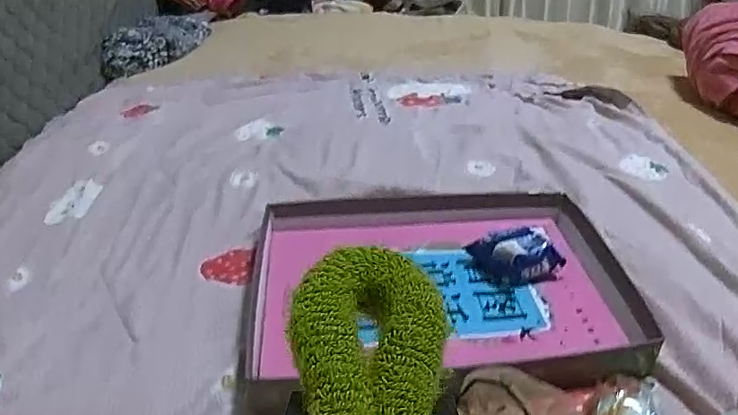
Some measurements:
1. Vertically in the frame, which direction is the lilac strawberry-print cover at (73, 325) from the small blue snack packet: down or up?
down
2. To reach the small blue snack packet, which way would the lilac strawberry-print cover at (73, 325) need to slide across the image, right or left?
right
